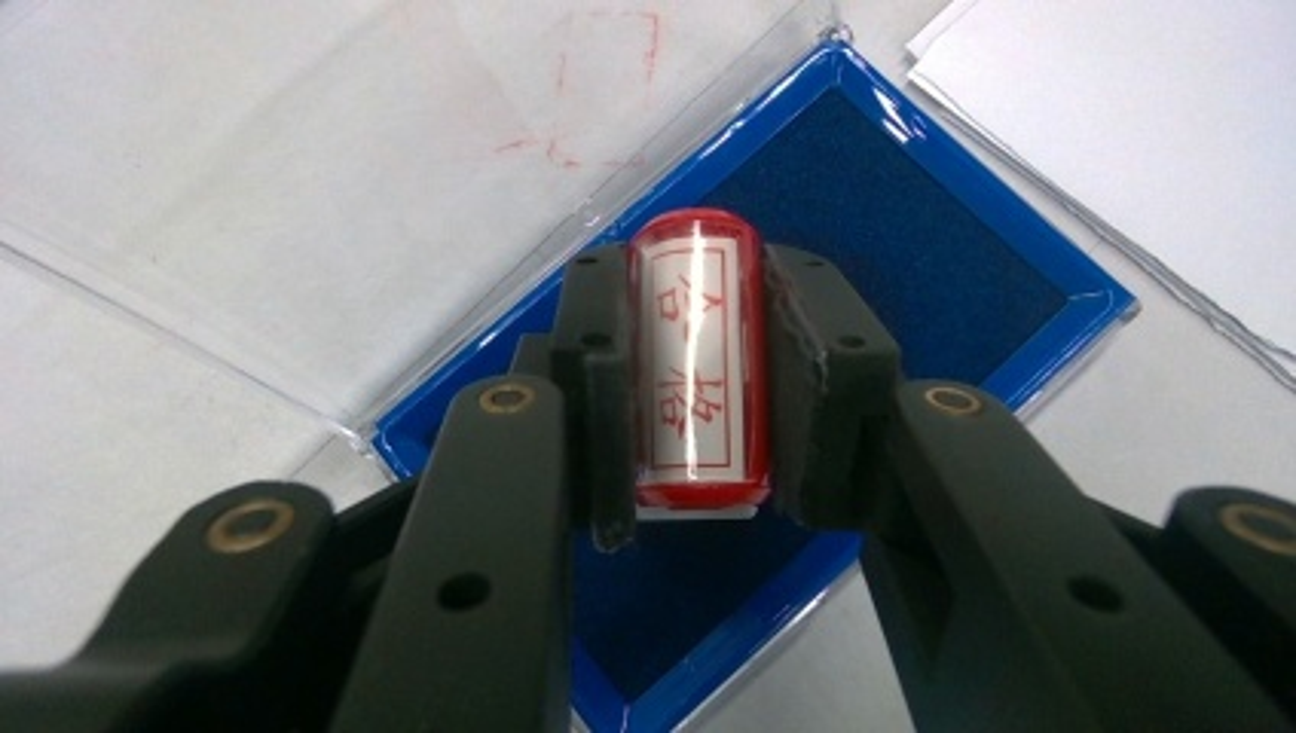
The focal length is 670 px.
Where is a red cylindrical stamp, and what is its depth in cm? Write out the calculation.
Pixel: (695, 251)
Endpoints: (694, 209), (703, 508)
Size in pixels = sqrt((703 - 694)^2 + (508 - 209)^2) = 299 px
Physical size ≈ 4.8 cm
Distance = focal length * physical size / size in pixels = 670 * 4.8 / 299 = 10.8 cm
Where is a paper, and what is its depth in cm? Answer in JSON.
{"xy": [1132, 96], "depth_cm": 14.9}
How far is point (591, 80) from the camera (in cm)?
16.6
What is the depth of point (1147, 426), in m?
0.137
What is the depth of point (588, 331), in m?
0.089
